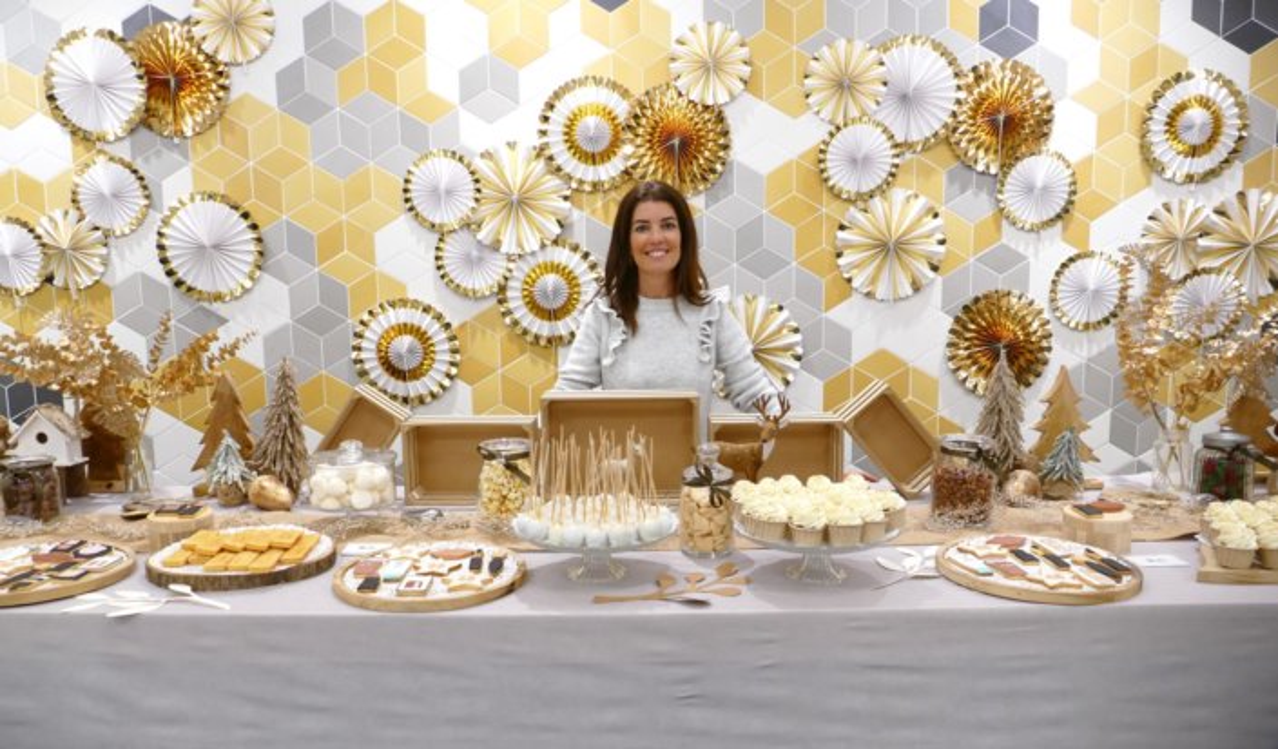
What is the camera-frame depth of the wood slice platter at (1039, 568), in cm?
158.1
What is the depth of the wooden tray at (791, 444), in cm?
212.5
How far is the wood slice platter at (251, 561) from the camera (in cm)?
158.8
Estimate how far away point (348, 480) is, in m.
1.88
